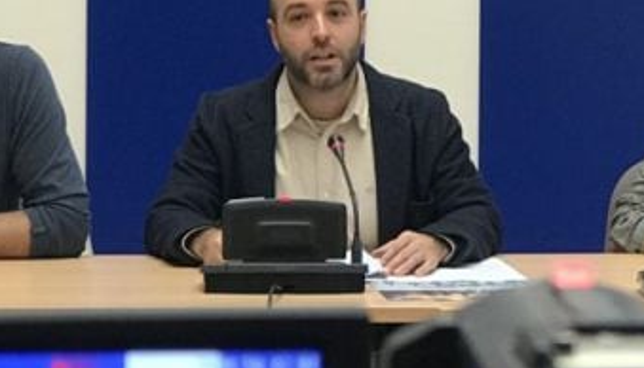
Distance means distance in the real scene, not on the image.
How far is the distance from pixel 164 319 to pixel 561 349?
0.34m

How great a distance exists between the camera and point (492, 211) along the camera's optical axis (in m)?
4.04

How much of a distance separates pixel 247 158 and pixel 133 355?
3.15 m

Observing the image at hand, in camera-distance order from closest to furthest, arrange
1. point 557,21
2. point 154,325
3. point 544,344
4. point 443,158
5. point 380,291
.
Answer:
point 544,344, point 154,325, point 380,291, point 443,158, point 557,21

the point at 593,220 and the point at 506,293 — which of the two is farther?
the point at 593,220

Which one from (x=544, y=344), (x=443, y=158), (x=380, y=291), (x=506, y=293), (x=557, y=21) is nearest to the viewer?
(x=544, y=344)

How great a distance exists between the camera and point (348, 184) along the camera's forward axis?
385cm

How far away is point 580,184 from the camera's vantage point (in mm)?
5190

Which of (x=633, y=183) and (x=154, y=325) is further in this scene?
(x=633, y=183)

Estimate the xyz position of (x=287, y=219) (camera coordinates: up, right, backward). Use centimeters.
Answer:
(-7, -6, -351)

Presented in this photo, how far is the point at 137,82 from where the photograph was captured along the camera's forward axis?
5.10m

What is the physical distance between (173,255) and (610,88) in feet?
5.68

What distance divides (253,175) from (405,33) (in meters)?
1.17

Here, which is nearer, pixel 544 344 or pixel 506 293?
pixel 544 344

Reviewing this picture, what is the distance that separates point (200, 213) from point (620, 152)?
5.23 ft

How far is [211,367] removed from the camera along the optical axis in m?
0.97

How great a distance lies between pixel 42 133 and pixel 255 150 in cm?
46

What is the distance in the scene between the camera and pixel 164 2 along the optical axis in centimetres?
509

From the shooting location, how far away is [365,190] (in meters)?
4.13

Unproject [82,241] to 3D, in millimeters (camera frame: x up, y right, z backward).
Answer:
(-122, -507, -4020)

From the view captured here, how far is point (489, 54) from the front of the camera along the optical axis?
5150 mm

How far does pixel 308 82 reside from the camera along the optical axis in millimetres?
4096

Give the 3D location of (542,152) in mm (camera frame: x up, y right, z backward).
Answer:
(87, 614, -5182)
